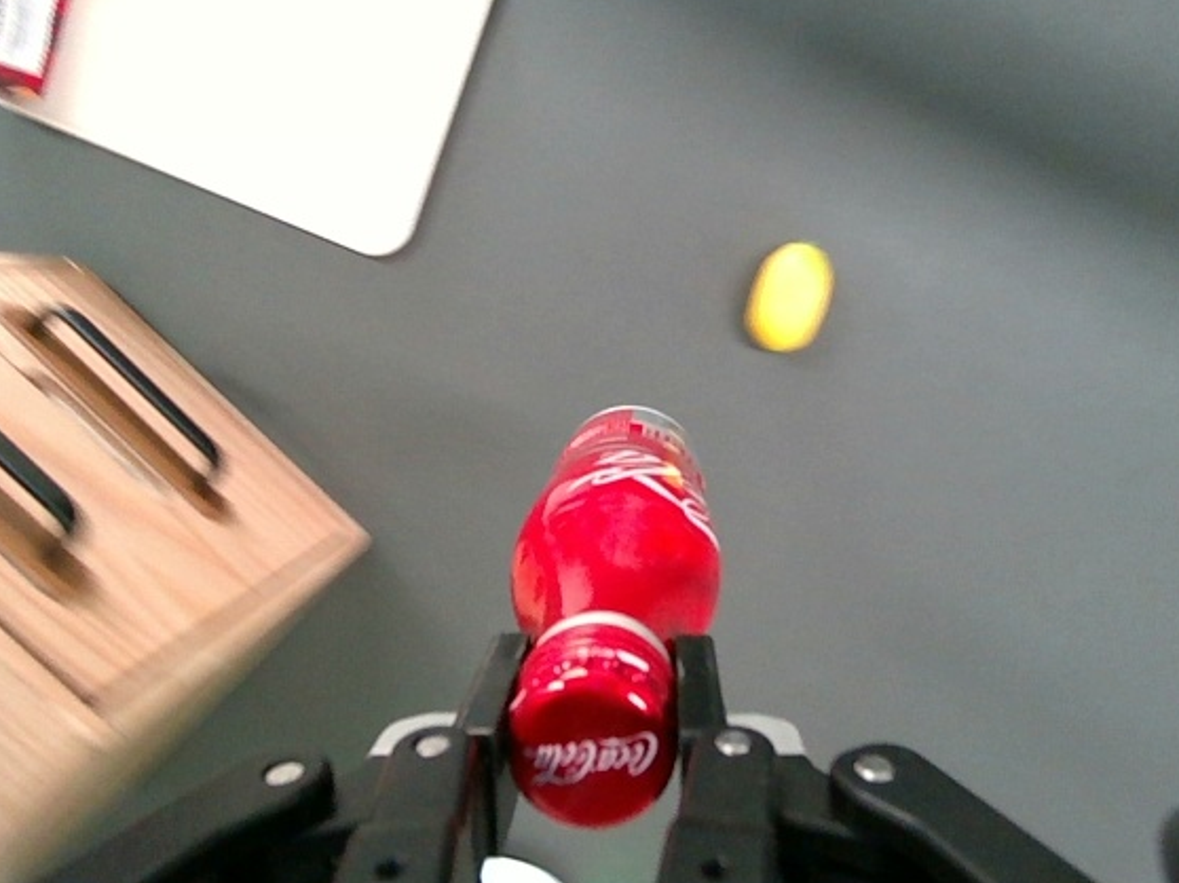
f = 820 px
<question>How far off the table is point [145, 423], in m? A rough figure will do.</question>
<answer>0.11</answer>
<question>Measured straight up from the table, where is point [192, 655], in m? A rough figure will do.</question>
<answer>0.25</answer>
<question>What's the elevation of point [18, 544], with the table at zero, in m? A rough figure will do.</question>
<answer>0.28</answer>
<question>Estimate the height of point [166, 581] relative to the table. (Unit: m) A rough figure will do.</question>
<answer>0.22</answer>
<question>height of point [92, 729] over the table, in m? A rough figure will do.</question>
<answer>0.33</answer>
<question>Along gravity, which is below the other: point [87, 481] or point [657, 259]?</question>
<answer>point [657, 259]</answer>
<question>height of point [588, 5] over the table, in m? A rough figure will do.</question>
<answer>0.00</answer>
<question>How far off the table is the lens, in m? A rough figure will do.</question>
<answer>0.66</answer>
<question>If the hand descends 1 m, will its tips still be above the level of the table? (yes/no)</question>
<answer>No</answer>
